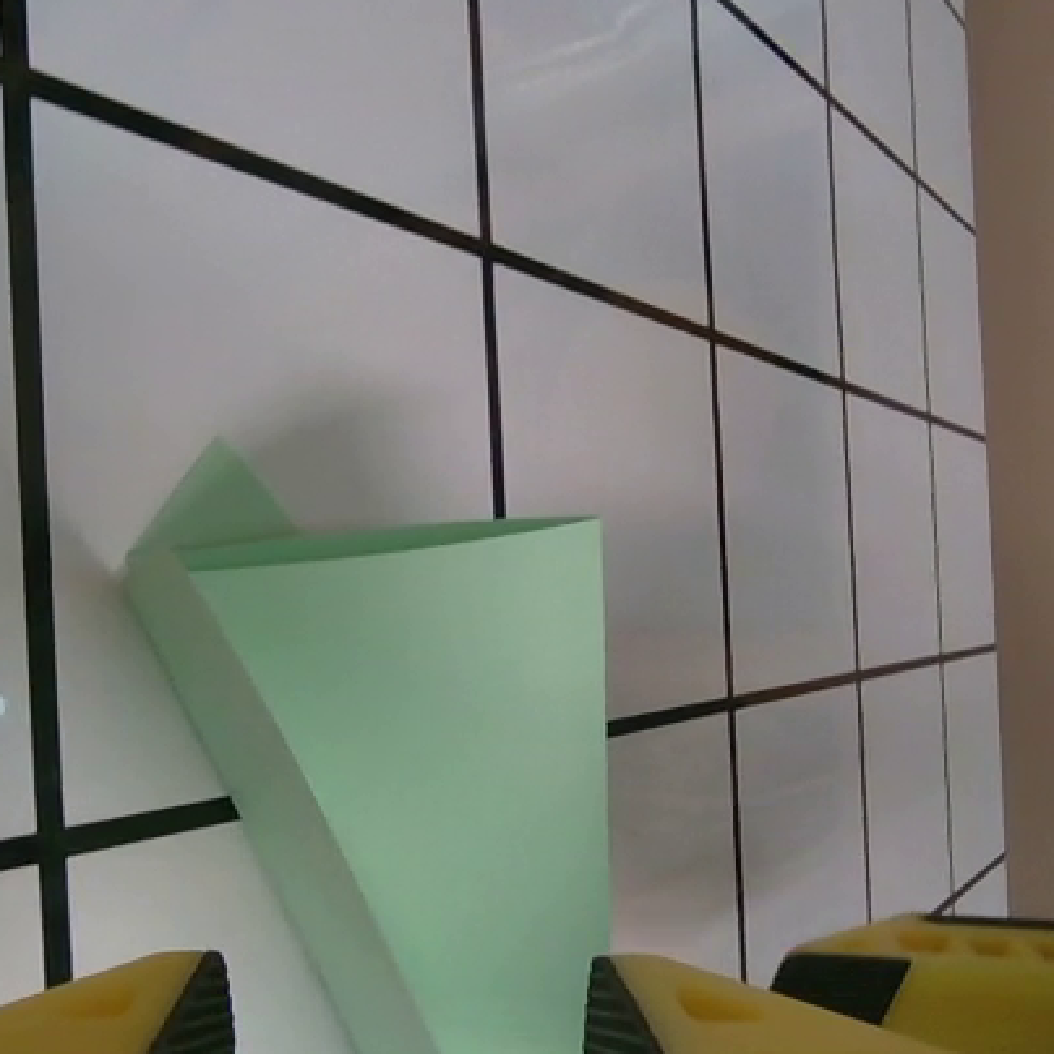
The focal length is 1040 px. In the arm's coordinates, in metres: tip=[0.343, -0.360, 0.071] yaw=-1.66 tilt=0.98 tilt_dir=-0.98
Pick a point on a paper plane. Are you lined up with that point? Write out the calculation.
Paper plane: at (426, 750)
Going straight down, the gripper lands at: (54, 914)
Gap right in the image ≈ 0.046 m
Gap up in the image ≈ 0.021 m
Image right, in the arm's axes = (cos(yaw), sin(yaw)) = (cos(-1.66), sin(-1.66)) = (-0.089, -0.996)
Image up, in the arm's axes = (-sin(yaw), cos(yaw)) = (0.996, -0.089)
Move = gap right × image right + gap up × image up = 0.046 × (-0.089, -0.996) + 0.021 × (0.996, -0.089) = (0.017, -0.048) m
Goal = tip + move = (0.343, -0.360) + (0.017, -0.048) = (0.360, -0.408) m
Distance to move = √(0.017² + (-0.048)²) = 0.051 m
Lined up (within 0.02 m)? 0.051 ≥ 0.02, so no
